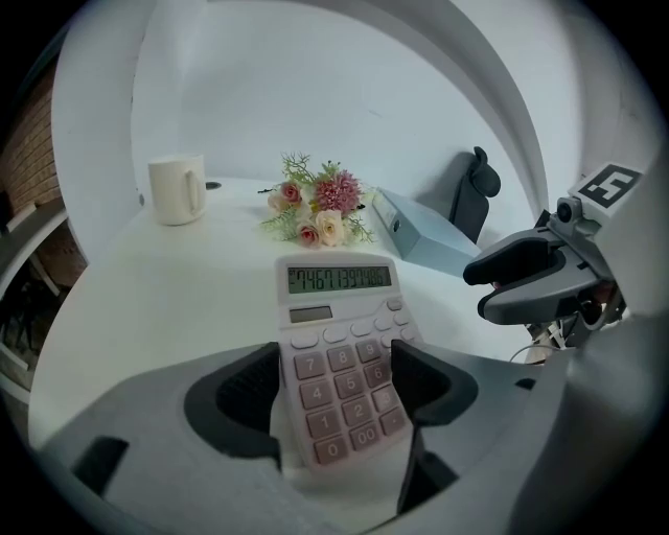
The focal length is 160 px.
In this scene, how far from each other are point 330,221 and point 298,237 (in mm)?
52

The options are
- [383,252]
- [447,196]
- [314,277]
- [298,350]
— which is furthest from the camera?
[447,196]

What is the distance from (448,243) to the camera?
0.25 meters

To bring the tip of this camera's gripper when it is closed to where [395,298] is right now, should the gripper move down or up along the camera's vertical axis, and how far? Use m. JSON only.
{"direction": "up", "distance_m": 0.028}

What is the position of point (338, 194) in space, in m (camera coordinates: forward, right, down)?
(0.201, 0.006, -0.096)

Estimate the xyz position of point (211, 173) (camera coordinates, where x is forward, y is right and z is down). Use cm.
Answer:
(37.1, -37.6, -28.5)

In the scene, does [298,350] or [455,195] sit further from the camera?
[455,195]

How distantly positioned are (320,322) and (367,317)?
36 millimetres

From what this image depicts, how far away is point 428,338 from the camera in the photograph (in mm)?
160

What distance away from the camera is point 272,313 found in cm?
13.2

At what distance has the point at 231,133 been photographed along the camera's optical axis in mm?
318

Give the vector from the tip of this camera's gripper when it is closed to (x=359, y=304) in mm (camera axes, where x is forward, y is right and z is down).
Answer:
(3, 11, -25)

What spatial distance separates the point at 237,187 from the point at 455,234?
0.55 metres

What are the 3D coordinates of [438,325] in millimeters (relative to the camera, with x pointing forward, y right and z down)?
(178, 138, 78)

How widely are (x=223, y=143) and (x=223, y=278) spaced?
1.512 feet

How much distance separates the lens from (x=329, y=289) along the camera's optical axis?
11.5 centimetres

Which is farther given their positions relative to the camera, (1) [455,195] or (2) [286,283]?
(1) [455,195]

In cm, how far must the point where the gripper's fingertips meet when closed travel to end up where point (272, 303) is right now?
7.5

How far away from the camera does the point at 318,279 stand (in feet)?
0.37

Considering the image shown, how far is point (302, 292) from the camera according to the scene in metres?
0.11

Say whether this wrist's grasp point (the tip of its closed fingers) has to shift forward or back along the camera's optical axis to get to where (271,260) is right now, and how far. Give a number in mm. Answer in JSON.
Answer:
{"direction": "forward", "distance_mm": 71}

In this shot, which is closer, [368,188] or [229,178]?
[229,178]

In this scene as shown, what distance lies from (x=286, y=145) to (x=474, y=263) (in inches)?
20.51

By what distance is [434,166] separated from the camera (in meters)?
0.54

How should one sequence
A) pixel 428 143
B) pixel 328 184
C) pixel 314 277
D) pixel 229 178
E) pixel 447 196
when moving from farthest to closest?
pixel 447 196, pixel 428 143, pixel 229 178, pixel 328 184, pixel 314 277

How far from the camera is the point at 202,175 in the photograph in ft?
0.57
